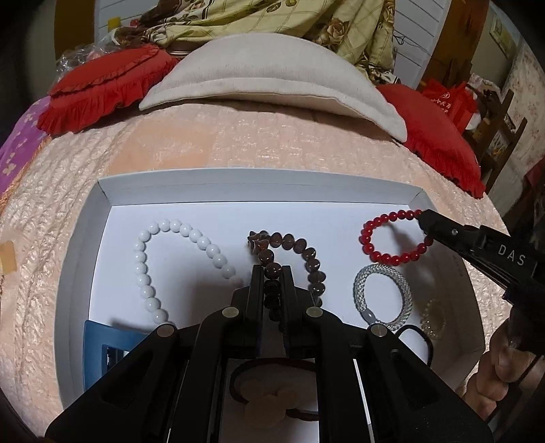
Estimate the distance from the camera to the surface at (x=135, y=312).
About 109 mm.
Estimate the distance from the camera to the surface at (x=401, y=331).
About 129 mm.
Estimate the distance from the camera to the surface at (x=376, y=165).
About 258 mm.
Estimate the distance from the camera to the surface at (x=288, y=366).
About 107 mm.
